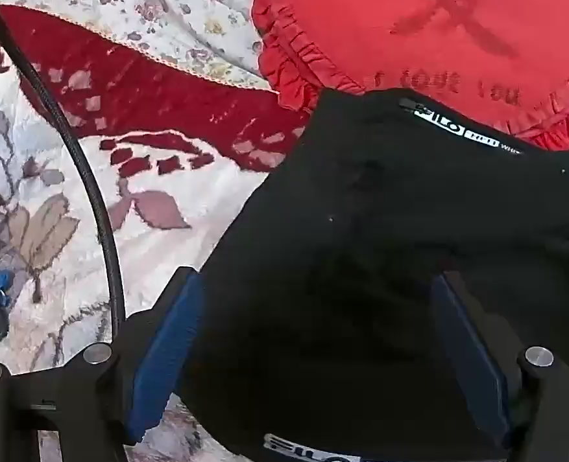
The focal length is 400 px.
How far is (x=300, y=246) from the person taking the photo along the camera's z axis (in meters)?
0.214

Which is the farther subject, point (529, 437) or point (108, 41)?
point (108, 41)

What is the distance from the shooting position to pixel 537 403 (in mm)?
60

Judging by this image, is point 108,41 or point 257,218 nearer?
point 257,218

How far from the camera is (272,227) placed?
0.720ft

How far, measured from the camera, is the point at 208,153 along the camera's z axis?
1.080 ft

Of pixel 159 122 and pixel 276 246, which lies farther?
pixel 159 122

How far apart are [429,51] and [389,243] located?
18.9 cm

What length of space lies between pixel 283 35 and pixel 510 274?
296 mm

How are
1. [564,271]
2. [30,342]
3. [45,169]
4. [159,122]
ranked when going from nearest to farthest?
[564,271], [30,342], [45,169], [159,122]

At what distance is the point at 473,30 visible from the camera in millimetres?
287

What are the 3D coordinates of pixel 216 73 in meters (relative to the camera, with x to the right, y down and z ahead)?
(-0.081, -0.179, 0.429)

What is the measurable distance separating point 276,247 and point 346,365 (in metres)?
0.071

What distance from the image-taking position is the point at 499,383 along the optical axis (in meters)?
0.070

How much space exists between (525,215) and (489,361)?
0.566 ft

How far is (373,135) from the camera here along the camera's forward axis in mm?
291

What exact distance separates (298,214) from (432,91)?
17.3 cm

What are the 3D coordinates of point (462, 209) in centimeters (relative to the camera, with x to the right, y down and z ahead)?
(10.6, -1.1, 22.0)

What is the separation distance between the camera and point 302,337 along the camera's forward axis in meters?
0.189

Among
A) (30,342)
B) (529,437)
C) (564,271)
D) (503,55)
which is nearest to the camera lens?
(529,437)

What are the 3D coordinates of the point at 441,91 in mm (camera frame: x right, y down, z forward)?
(131, -115, 300)

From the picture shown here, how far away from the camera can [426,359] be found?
0.594 ft

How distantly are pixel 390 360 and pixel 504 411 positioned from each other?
0.121 meters
